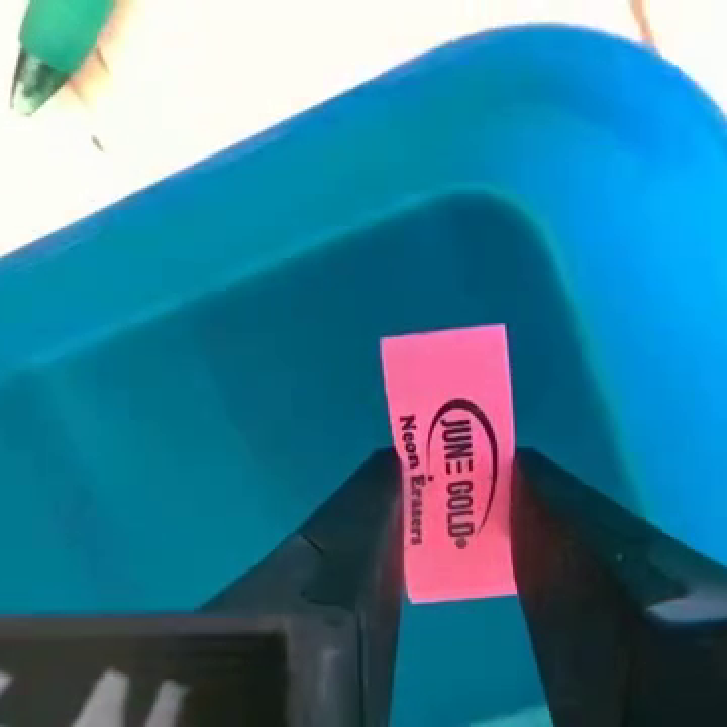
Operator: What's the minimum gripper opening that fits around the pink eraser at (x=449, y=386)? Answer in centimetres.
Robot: 1.6 cm
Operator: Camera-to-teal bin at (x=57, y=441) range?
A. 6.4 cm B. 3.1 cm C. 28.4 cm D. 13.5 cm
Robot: D
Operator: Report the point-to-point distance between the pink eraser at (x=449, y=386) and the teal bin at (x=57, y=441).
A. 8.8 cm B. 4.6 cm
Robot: A
